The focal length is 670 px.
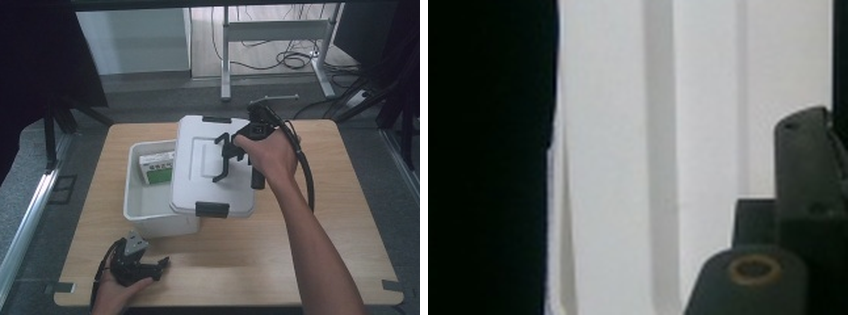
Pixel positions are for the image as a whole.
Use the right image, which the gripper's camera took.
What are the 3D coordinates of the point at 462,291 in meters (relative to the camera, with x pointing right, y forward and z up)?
(-0.278, 1.207, -0.222)

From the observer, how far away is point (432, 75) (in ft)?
3.699

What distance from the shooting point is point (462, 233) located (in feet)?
3.936

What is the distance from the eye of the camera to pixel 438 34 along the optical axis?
3.659 ft

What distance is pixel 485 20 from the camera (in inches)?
44.57

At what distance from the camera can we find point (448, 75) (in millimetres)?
1137

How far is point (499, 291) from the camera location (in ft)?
4.040

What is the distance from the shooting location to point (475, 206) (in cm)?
120.2

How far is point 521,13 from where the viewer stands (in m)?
1.151

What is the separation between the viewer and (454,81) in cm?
114.2
